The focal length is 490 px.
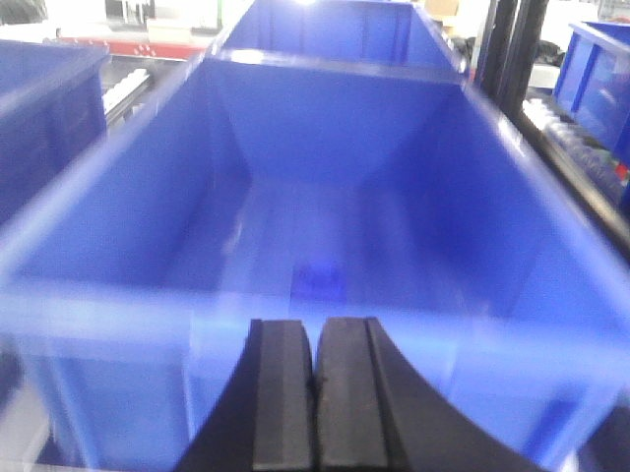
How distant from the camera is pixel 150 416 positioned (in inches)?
11.07

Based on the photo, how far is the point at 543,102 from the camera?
110.2cm

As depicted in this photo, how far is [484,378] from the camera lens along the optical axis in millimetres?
242

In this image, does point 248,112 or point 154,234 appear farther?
point 248,112

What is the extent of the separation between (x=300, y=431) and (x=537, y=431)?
10.12 inches

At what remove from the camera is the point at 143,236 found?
43.6 cm

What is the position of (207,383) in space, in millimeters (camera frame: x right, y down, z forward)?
(-57, 87, 260)

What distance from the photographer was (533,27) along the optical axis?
35.54 inches

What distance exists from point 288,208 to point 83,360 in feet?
1.324

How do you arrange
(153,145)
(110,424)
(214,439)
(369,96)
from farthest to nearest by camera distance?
(369,96), (153,145), (110,424), (214,439)

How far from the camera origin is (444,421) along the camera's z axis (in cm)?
7.5

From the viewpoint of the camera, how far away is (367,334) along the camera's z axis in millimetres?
102

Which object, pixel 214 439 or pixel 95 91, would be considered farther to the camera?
pixel 95 91

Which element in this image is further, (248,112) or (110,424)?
(248,112)

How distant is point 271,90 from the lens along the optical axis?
25.16 inches

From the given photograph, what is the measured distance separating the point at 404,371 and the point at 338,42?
102.5 centimetres

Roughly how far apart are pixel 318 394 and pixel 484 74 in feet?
3.218

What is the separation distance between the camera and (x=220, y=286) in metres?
0.496

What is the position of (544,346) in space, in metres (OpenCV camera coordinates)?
(0.111, 0.062, 0.238)

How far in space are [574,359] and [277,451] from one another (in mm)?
210

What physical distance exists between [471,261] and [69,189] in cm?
37.6

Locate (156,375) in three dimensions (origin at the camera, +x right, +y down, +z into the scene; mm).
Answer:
(-83, 82, 258)

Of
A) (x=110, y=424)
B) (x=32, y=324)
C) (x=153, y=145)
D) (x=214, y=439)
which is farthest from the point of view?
(x=153, y=145)
